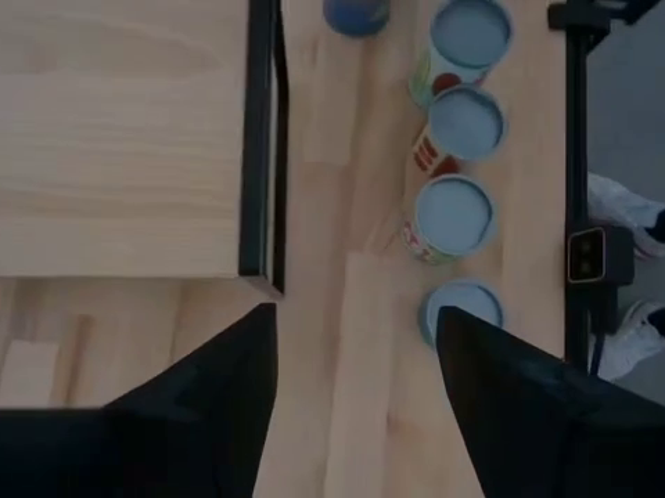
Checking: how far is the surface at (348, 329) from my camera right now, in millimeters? 384 mm.
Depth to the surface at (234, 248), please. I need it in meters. 0.242 m.
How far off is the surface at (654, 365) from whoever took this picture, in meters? 1.236 m.
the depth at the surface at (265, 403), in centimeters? 8.9 cm.
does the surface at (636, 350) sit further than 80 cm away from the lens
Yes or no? Yes.
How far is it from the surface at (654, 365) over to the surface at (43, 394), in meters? 1.441 m.
